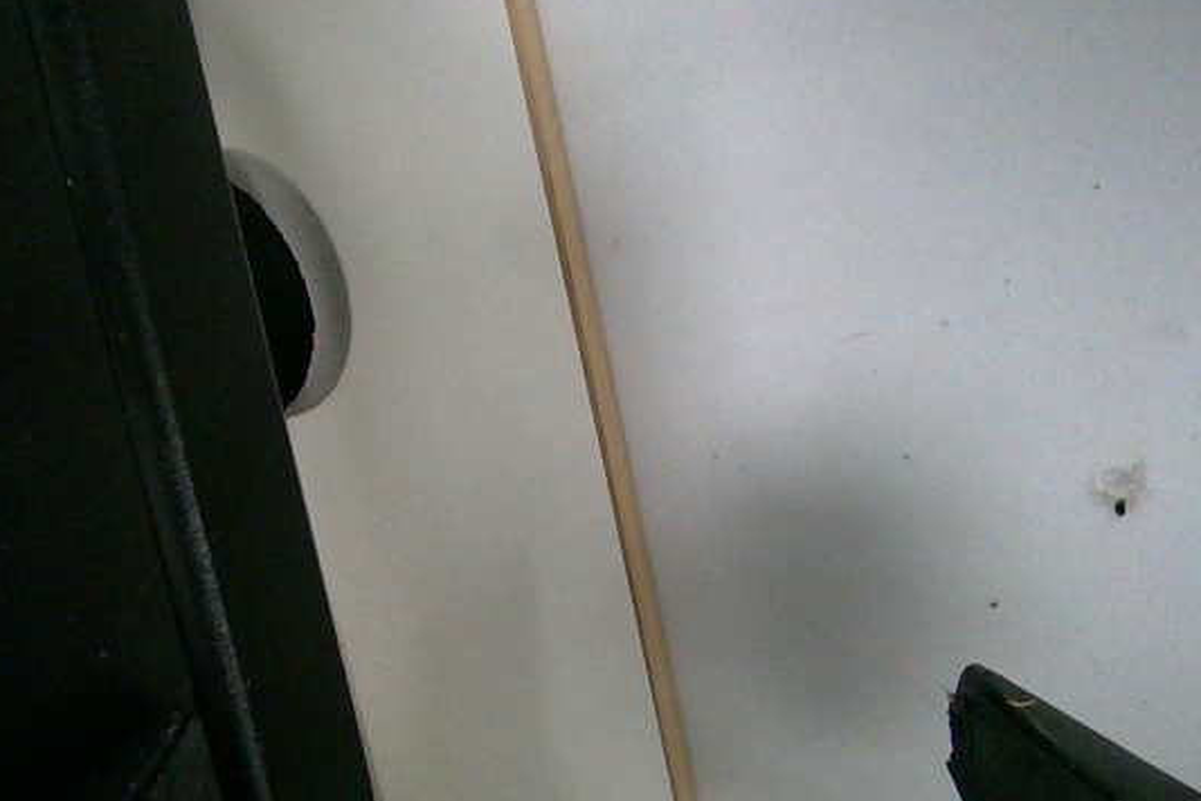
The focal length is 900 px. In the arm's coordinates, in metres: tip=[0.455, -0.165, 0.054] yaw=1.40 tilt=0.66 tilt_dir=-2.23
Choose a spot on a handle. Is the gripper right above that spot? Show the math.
Handle: at (55, 385)
Spot straight below the gripper: (832, 483)
Gap right in the picture ≈ -0.033 m
Gap up in the picture ≈ 0.033 m
Picture right, in the arm's axes = (cos(yaw), sin(yaw)) = (cos(1.40), sin(1.40)) = (0.170, 0.985)
Picture up, in the arm's axes = (-sin(yaw), cos(yaw)) = (-0.985, 0.170)
Move = gap right * picture right + gap up * picture up = -0.033 * (0.170, 0.985) + 0.033 * (-0.985, 0.170) = (-0.038, -0.027) m
New position = tip + move = (0.455, -0.165) + (-0.038, -0.027) = (0.417, -0.192) m
Length of the move = sqrt((-0.038)^2 + (-0.027)^2) = 0.047 m
Lined up (within 0.02 m)? 0.047 >= 0.02, so no
